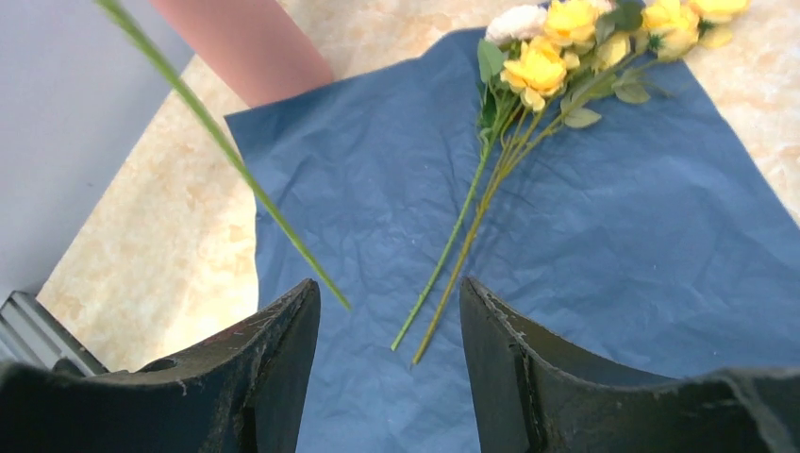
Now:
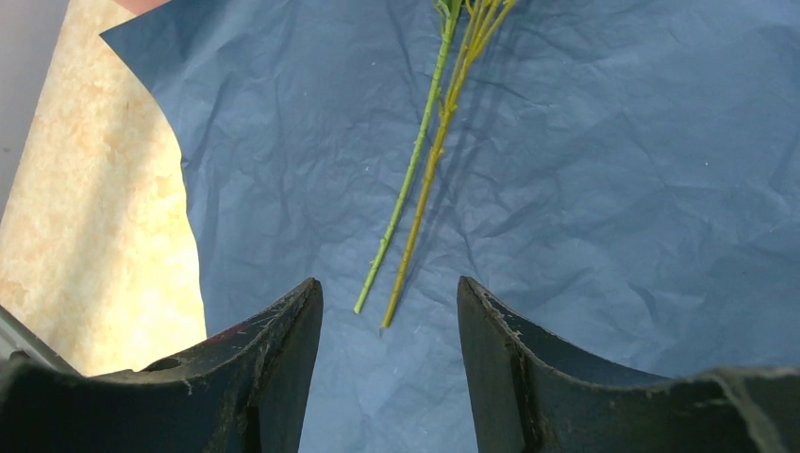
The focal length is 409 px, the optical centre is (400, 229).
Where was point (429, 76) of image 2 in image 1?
[468, 182]
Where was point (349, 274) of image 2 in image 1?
[390, 319]
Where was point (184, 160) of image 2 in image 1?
[258, 215]
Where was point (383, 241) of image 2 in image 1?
[421, 296]
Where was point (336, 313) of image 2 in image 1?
[375, 349]
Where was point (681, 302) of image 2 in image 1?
[636, 359]
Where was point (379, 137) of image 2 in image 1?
[425, 219]
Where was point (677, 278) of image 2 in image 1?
[634, 342]
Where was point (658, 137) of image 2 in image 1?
[624, 245]
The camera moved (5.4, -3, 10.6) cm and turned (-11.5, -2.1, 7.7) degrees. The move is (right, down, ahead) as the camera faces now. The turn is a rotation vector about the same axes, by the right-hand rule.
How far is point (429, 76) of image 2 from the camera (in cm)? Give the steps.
In image 1: (468, 182)
Lens distortion: small
With the camera's turn undone = (468, 182) rotated by (11.5, 2.1, -7.7) degrees = (474, 85)
Disparity in x = 474 - 429 = 45 px
Pixels from centre = 474 - 400 = 74 px
Depth = (focal length × move right - pixels from centre × move ahead) / disparity = (409 × 5.4 - 74 × 10.6) / 45 = (2208.6 - 784.4) / 45 = 1424.2 / 45 = 31.6 cm
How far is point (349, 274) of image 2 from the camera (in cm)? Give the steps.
In image 1: (390, 319)
Lens distortion: small
With the camera's turn undone = (390, 319) rotated by (11.5, 2.1, -7.7) degrees = (411, 235)
Disparity in x = 411 - 349 = 62 px
Pixels from centre = 411 - 400 = 11 px
Depth = (focal length × move right - pixels from centre × move ahead) / disparity = (409 × 5.4 - 11 × 10.6) / 62 = (2208.6 - 116.6) / 62 = 2092 / 62 = 33.7 cm
